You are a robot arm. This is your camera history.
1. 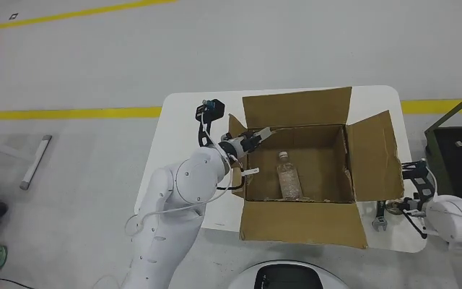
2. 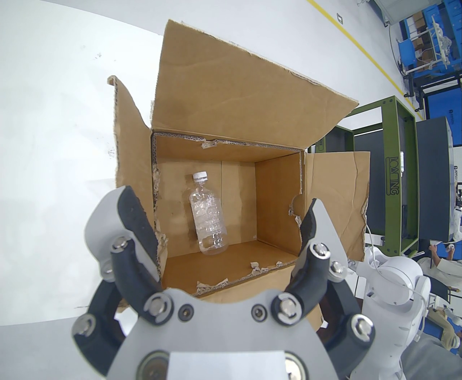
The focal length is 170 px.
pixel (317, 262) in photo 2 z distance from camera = 7.7cm
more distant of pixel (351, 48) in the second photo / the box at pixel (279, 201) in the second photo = Pixel (351, 48) in the second photo
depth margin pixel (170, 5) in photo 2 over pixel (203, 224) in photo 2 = 60.8cm
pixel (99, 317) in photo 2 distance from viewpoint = 6.9cm
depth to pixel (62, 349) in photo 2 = 28.3cm
